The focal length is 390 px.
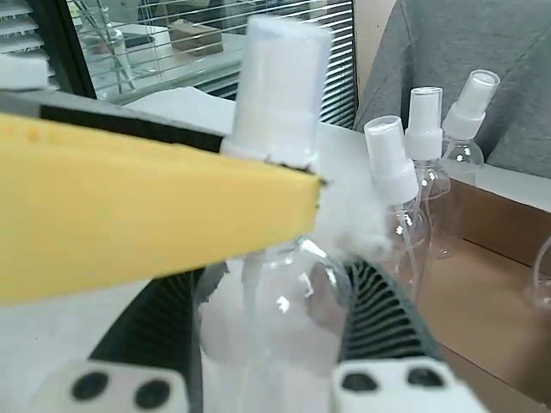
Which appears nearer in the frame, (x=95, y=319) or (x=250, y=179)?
(x=250, y=179)

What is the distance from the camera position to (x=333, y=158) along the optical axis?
0.532m

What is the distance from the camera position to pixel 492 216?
0.308m

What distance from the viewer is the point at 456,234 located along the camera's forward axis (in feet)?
1.102

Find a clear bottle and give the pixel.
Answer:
(275,311)

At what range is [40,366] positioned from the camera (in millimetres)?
261

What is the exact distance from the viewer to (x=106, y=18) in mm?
714

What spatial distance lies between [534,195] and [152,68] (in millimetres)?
727

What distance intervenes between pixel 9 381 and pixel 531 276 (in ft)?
1.257

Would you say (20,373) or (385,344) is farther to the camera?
(20,373)

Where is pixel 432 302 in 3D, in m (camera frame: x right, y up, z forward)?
(0.115, -0.073, 0.298)

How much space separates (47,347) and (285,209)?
0.273 m

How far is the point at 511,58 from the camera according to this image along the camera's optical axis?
384 millimetres

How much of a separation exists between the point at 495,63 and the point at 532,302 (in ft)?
0.796

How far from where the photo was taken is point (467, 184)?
303 mm

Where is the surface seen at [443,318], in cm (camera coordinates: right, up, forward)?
(11.9, -8.2, 28.5)

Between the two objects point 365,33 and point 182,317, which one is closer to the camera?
point 182,317

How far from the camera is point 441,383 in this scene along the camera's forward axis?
0.239 ft
